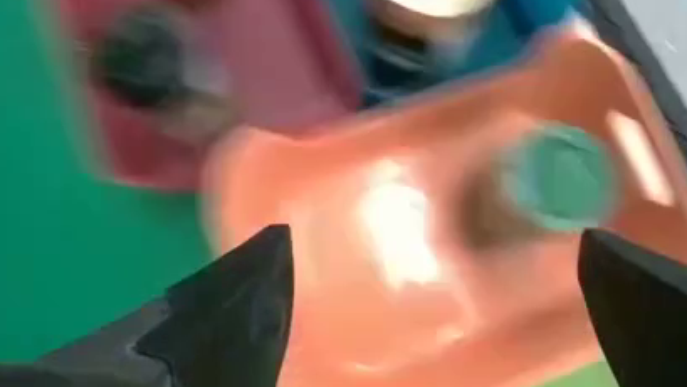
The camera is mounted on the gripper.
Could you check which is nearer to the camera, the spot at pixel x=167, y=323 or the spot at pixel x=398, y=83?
The spot at pixel x=167, y=323.
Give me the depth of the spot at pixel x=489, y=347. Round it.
Approx. 29 centimeters.
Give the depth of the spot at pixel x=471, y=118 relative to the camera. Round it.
Approx. 31 centimeters.
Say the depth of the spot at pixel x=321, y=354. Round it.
Approx. 30 centimeters.
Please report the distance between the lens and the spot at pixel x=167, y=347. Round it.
Approx. 6 centimeters.
